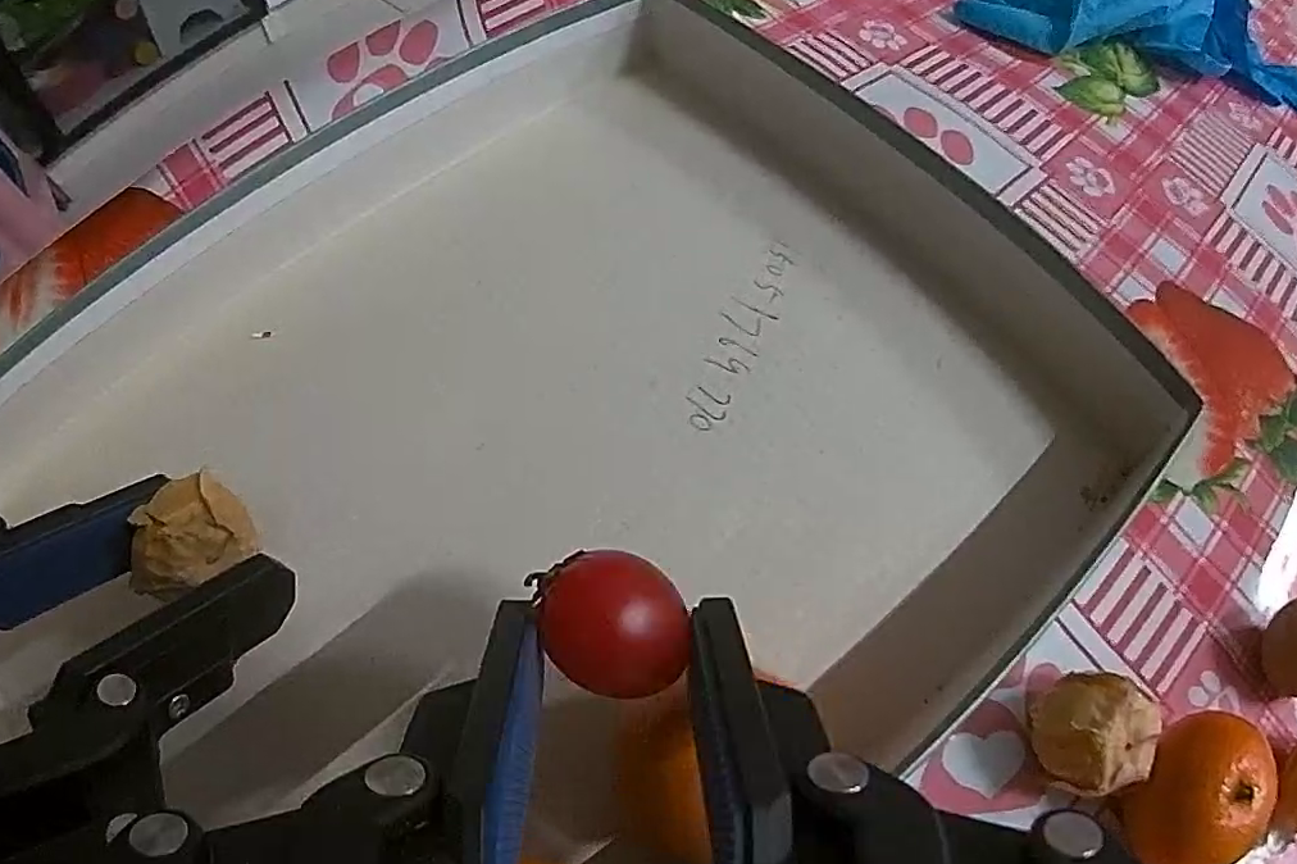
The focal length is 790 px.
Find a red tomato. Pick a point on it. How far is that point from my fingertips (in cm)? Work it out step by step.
Where the fingertips would meet: at (615, 646), depth ≈ 12.9 cm
Red tomato: at (611, 614), depth ≈ 10.8 cm
Forward = object depth - fingertip depth = 10.8 - 12.9 = -2.1 cm
Right of the fingertips ≈ -0.1 cm
Down from the fingertips ≈ -1.1 cm
Distance = √(forward² + right² + down²) = √((-2.1)² + (-0.1)² + (-1.1)²) = 2.4 cm
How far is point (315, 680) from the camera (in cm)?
16.3
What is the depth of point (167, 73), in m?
1.164
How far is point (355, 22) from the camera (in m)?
1.235
